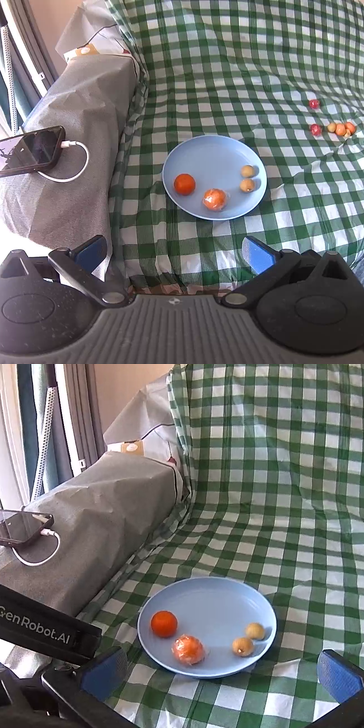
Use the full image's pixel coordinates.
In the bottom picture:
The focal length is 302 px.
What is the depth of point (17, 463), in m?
0.88
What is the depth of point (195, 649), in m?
0.36
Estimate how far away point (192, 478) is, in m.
0.68
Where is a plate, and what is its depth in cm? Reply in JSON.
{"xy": [210, 599], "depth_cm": 47.1}
